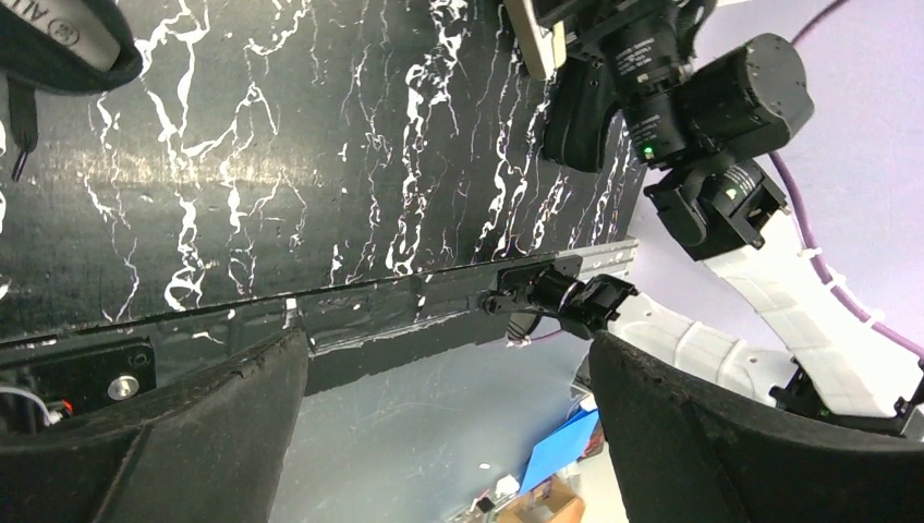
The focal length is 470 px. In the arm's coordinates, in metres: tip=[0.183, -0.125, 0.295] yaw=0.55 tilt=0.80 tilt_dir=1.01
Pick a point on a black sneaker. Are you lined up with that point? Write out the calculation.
Black sneaker: pixel (69, 53)
Going straight down, the gripper lands at: (175, 136)
Error right in the picture ≈ -0.048 m
Error up in the picture ≈ 0.063 m
Picture right, in the arm's axes = (cos(yaw), sin(yaw)) = (cos(0.55), sin(0.55)) = (0.853, 0.523)
Picture up, in the arm's axes = (-sin(yaw), cos(yaw)) = (-0.523, 0.853)
Move = error right · picture right + error up · picture up = -0.048 · (0.853, 0.523) + 0.063 · (-0.523, 0.853) = (-0.074, 0.029) m
Target = tip + move = (0.183, -0.125) + (-0.074, 0.029) = (0.109, -0.096) m
Distance to move = √((-0.074)² + 0.029²) = 0.079 m
Lined up (within 0.02 m)? 0.079 ≥ 0.02, so no
